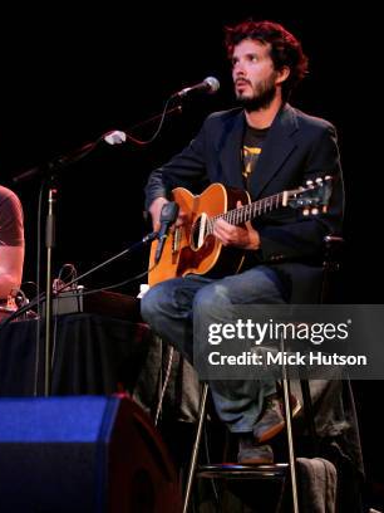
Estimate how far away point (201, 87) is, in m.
3.50
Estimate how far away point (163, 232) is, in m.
3.67
